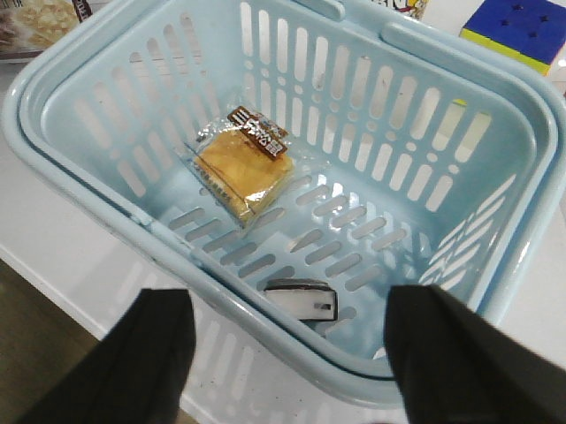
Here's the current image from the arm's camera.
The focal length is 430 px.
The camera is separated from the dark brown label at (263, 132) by 0.407 m.
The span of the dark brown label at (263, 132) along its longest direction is 0.061 m.
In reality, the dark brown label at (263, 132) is 0.025 m wide.
